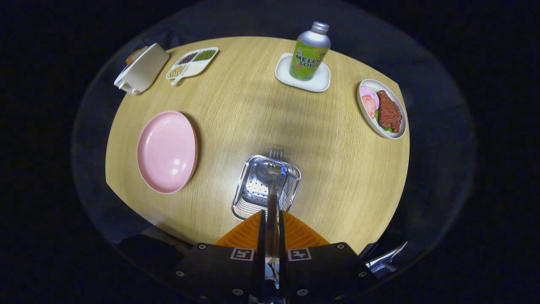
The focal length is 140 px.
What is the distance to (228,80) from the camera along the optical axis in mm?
277

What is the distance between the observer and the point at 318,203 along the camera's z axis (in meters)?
0.267

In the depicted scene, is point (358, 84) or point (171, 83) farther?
point (358, 84)

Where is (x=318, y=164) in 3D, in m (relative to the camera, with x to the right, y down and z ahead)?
(0.093, 0.015, 0.272)

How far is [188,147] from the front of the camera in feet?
0.845

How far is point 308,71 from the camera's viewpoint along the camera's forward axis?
235 mm

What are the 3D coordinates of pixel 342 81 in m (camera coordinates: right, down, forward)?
(0.188, -0.237, 0.284)

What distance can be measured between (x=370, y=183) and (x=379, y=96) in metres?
0.268

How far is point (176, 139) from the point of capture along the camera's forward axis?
0.847 feet

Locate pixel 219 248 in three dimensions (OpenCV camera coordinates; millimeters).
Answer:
(-34, 66, 63)

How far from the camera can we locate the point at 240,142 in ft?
0.891

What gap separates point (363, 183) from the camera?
271mm

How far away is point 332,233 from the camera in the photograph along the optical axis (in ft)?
0.863

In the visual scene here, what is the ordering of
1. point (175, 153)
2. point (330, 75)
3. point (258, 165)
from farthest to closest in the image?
point (330, 75) > point (175, 153) > point (258, 165)

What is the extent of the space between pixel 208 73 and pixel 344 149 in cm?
40.7

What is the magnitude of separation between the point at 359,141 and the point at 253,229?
0.302 meters

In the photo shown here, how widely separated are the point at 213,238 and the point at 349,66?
68.4 centimetres

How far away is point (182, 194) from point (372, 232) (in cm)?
52.5

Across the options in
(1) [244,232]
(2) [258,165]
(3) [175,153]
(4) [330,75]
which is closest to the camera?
(1) [244,232]

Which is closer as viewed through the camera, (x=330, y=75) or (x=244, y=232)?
(x=244, y=232)

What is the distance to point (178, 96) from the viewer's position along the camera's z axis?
0.882 feet

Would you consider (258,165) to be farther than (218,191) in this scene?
No

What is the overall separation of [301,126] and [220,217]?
28.6cm
